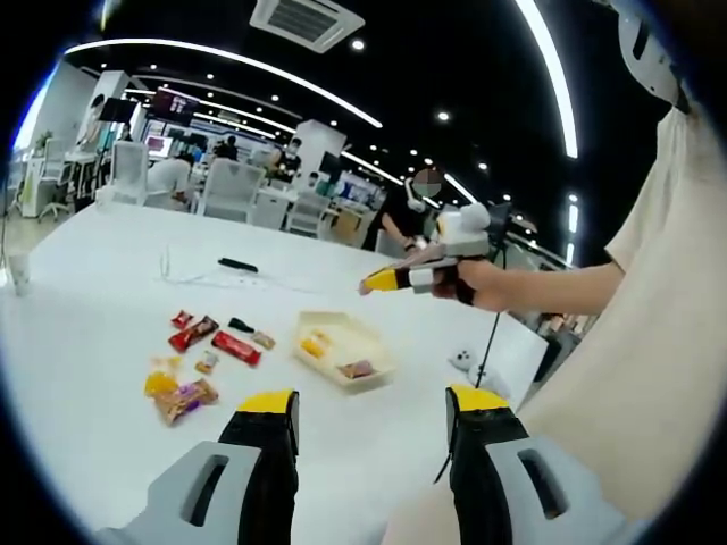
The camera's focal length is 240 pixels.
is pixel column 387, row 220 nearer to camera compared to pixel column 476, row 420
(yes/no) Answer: No
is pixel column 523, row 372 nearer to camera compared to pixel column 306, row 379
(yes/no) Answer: No
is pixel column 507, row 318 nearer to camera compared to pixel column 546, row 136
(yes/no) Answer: Yes
